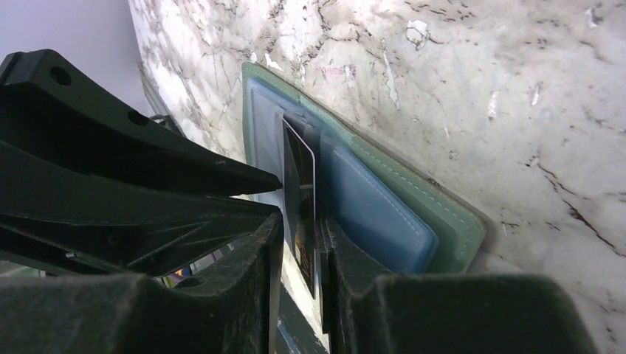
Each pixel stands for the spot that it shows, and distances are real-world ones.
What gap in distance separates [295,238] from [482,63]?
0.125 meters

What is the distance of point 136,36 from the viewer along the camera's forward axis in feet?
1.900

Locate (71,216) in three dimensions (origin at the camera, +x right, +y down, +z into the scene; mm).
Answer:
(-89, 14, 115)

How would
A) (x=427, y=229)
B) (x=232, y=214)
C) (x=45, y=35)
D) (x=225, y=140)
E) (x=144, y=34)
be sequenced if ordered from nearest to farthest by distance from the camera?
1. (x=427, y=229)
2. (x=232, y=214)
3. (x=225, y=140)
4. (x=144, y=34)
5. (x=45, y=35)

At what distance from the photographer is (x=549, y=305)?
32 millimetres

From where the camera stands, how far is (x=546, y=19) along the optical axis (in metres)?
0.067

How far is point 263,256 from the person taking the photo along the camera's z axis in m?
0.093

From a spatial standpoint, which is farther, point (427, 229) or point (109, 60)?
point (109, 60)

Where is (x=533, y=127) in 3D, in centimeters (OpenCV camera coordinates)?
(5.2, -1.2, 7.6)

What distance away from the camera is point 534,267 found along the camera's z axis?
0.085m

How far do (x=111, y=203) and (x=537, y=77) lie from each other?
0.480 ft

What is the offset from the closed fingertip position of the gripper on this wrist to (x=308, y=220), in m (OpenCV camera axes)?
(0.004, 0.001, 0.004)

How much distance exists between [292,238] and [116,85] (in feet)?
1.996

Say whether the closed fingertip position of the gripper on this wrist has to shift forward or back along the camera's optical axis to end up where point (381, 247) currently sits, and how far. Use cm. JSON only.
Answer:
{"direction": "back", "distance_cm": 2.5}

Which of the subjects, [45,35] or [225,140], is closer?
[225,140]

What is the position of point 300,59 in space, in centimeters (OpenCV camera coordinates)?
(-0.7, -5.6, 15.0)

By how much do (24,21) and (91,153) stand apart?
534 millimetres

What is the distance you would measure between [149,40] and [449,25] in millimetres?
490

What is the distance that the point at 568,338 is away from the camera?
3.0 cm

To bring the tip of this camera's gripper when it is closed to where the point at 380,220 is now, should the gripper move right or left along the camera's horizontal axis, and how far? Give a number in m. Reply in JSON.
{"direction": "right", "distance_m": 0.031}

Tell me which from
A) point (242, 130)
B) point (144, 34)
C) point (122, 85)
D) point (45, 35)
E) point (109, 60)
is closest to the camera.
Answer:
point (242, 130)

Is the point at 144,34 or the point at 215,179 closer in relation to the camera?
the point at 215,179

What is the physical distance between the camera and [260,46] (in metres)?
0.179

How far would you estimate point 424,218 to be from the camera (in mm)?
108

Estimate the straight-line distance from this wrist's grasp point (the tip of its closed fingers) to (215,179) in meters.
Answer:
0.054

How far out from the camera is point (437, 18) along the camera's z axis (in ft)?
0.289
